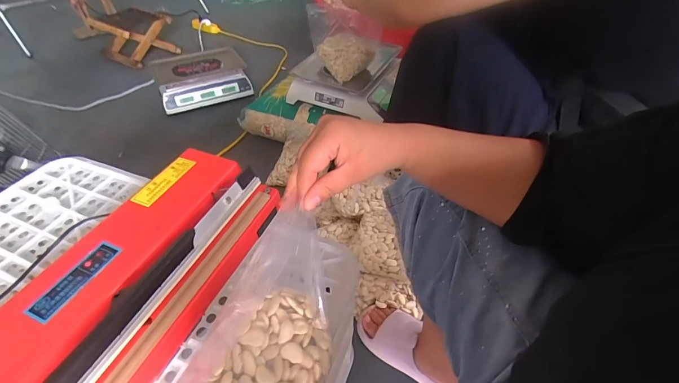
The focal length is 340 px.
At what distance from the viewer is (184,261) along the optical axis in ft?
1.175

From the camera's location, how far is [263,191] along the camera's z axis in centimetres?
48.0

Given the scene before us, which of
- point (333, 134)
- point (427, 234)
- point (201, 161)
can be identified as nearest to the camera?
point (333, 134)

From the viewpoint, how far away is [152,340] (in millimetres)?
342

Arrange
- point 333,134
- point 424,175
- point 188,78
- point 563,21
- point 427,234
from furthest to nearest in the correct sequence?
point 188,78, point 563,21, point 427,234, point 424,175, point 333,134

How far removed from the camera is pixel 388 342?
2.126ft

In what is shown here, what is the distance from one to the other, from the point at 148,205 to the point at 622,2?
2.405ft

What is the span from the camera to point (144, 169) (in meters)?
1.212

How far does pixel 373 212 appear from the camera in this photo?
806mm

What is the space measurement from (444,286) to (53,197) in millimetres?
628

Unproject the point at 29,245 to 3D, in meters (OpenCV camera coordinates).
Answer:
(-0.461, 0.080, 0.502)

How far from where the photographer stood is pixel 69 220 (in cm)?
53.9

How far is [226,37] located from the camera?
2090 millimetres

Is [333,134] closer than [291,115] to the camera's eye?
Yes

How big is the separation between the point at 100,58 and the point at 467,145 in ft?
7.037

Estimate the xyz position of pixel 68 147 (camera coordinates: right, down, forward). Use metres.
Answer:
(-1.029, -0.168, 1.283)

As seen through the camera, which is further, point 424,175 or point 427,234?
point 427,234

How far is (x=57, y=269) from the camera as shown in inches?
13.54

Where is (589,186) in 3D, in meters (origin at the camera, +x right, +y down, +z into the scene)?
(0.224, -0.005, 0.304)

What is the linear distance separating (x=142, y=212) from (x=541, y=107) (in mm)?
713

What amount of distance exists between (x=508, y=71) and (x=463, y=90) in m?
0.086

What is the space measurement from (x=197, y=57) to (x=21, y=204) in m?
1.115

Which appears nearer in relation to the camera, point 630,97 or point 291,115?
point 630,97
